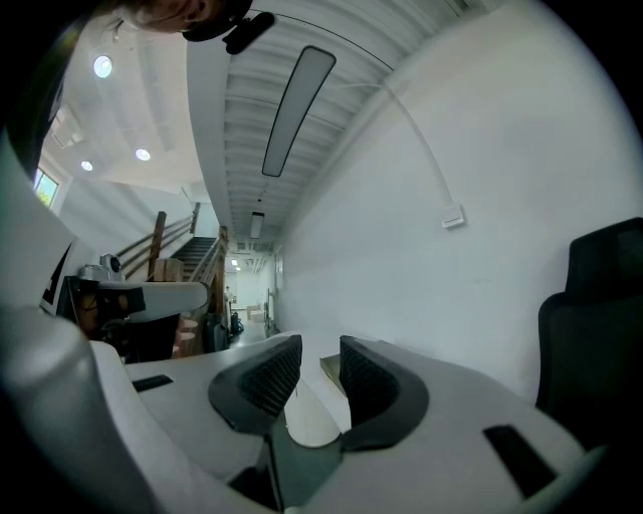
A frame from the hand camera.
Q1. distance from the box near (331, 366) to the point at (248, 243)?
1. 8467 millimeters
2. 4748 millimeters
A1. 2

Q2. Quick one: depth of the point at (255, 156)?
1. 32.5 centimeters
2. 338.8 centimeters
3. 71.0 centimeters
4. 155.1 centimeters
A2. 4

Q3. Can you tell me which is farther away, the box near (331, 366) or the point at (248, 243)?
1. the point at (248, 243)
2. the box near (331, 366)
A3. 1

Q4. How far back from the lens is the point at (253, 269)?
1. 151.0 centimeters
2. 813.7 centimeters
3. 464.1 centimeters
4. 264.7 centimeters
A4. 3

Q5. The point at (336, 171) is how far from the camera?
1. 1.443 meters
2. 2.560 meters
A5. 1

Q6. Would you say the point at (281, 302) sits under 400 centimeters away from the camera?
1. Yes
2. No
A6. 1

